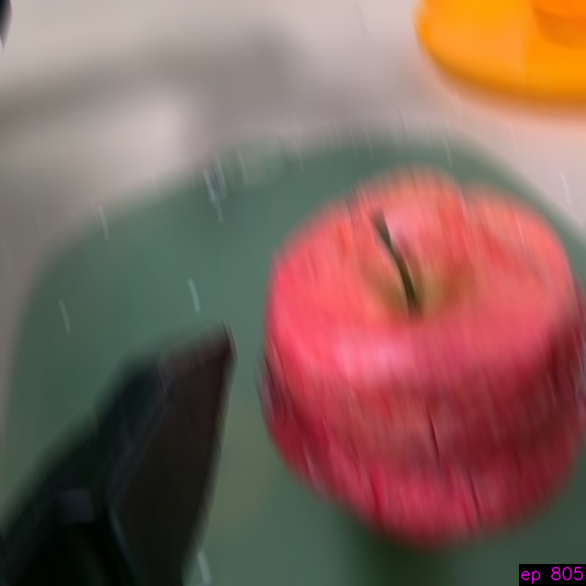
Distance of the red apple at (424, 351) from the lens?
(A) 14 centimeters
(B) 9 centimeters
B
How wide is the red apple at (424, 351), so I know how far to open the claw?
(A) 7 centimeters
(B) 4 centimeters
A
